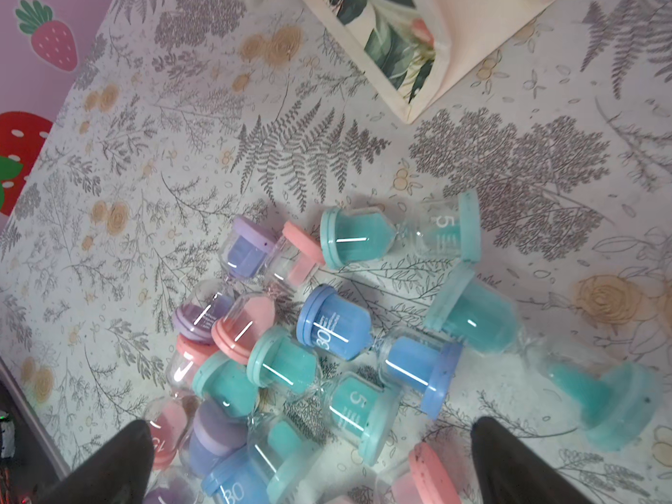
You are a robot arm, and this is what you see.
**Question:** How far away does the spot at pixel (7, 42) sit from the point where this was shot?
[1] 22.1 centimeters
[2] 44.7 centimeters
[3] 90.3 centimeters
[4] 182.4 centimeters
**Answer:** [2]

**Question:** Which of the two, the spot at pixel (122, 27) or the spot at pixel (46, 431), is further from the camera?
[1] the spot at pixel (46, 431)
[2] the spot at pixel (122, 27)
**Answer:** [2]

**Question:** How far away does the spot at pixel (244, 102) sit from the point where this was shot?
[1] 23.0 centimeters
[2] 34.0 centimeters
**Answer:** [2]

